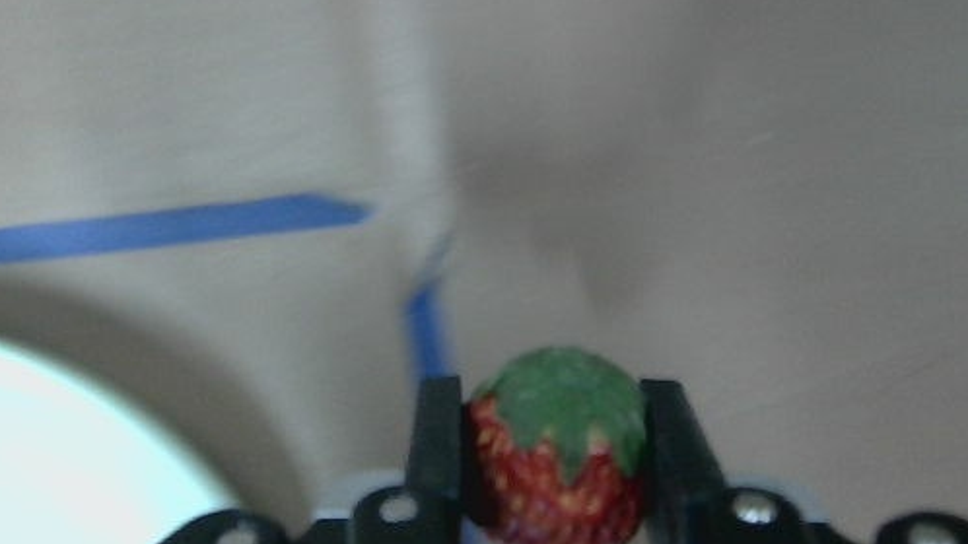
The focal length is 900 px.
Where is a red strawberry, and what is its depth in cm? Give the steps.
Position in the image: (558, 416)
Edges: (477, 457), (640, 457)
Apparent size = 640 - 477 = 163 px
Real size: about 2.5 cm
Distance = focal length * real size / apparent size = 900 * 2.5 / 163 = 13.8 cm
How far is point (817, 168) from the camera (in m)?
0.22
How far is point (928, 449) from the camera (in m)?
0.23
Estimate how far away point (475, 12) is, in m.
0.22
